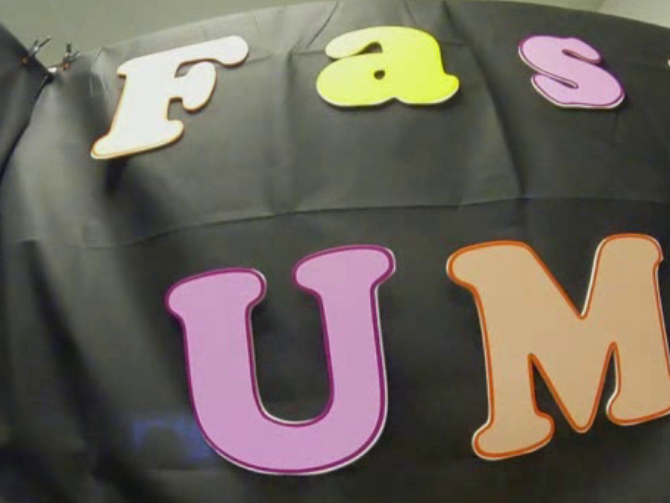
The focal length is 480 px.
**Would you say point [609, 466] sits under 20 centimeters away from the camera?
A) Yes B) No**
B

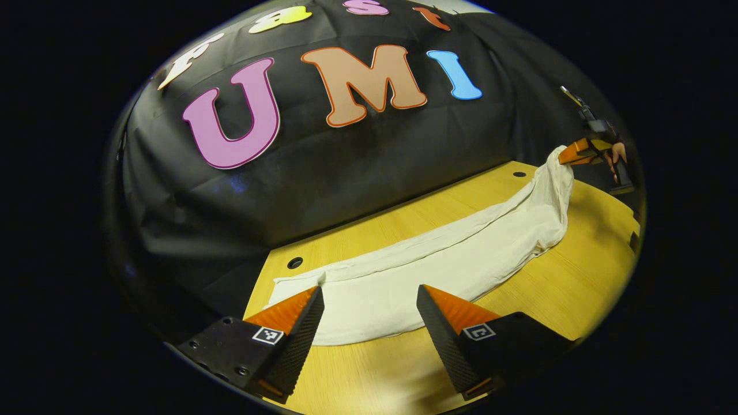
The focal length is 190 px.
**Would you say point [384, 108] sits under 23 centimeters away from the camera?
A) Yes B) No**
B

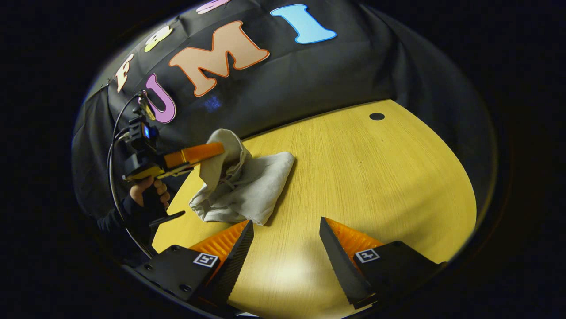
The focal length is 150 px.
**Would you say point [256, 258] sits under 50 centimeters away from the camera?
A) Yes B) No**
A

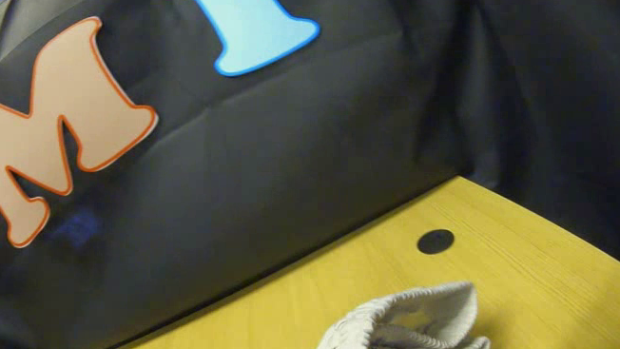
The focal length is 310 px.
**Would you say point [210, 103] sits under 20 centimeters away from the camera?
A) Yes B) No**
B

